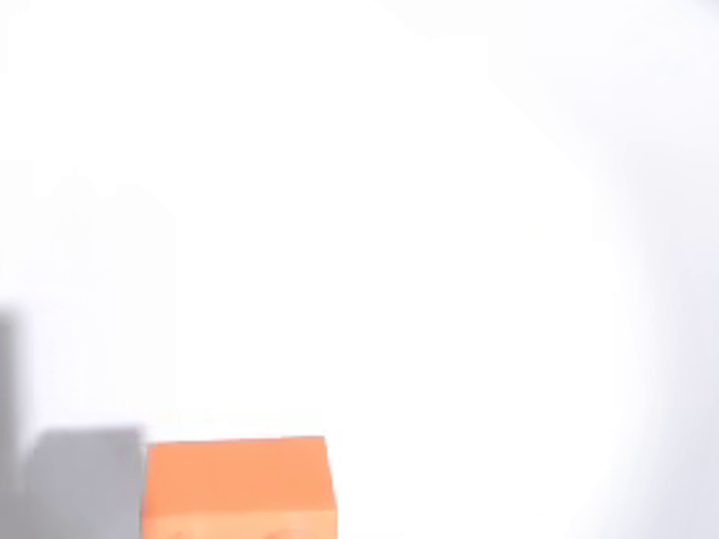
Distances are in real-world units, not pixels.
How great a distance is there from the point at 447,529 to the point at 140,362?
0.061 metres

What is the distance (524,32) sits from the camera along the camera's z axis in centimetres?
16.7

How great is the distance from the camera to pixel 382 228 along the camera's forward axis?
165 mm

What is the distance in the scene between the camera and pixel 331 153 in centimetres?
16.9

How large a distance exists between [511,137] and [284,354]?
0.184 feet

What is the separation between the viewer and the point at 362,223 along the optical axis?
16.6cm

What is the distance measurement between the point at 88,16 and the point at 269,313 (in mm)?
71

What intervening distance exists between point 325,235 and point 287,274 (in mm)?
10

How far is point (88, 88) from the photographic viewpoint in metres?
0.173

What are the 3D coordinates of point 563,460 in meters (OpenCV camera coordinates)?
(0.032, 0.031, 0.151)

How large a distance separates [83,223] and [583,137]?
93mm

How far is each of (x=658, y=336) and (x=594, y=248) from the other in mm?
18

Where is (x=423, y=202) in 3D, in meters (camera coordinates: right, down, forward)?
(0.011, -0.012, 0.165)

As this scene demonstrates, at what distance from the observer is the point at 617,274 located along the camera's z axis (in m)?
0.158

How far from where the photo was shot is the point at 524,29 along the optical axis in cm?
16.7

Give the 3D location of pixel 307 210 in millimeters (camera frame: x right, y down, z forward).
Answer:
(-10, -11, 167)

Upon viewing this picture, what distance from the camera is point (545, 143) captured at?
165 mm

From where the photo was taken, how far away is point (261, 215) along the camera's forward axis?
6.59 inches
